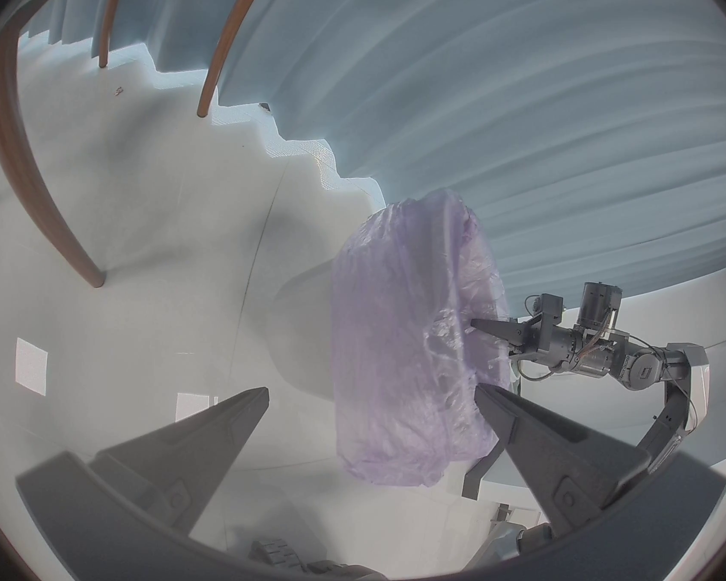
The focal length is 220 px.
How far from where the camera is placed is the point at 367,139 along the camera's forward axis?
502 mm

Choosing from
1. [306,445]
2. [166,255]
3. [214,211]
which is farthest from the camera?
[306,445]

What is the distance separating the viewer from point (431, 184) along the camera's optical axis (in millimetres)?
608

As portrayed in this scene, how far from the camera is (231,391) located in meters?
0.36

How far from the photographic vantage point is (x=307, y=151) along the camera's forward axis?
0.57 meters

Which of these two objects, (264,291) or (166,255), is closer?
(166,255)

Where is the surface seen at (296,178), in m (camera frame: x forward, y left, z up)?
(0.532, 0.177, 0.292)

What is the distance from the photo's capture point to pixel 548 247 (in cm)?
80.0

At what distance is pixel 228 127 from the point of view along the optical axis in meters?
0.41

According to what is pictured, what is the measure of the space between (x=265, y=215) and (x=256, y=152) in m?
0.18

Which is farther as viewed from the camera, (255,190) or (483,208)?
(483,208)

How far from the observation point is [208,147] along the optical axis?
0.38 metres

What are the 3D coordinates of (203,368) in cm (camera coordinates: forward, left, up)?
(33.4, 28.2, -14.1)

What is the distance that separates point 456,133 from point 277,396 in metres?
0.77

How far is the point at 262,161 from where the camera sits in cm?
46.9

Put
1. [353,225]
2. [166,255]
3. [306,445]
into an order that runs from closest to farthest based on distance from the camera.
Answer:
1. [166,255]
2. [306,445]
3. [353,225]

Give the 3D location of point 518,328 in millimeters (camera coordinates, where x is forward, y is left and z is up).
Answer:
(256, -206, -52)

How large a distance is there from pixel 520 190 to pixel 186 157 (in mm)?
897

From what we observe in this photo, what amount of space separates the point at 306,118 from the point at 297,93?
0.213 ft

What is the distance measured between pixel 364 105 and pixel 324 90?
0.14 meters

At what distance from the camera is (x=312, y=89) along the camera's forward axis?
0.36 meters

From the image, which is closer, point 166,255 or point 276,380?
point 166,255

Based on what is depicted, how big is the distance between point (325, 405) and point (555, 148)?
89.4cm
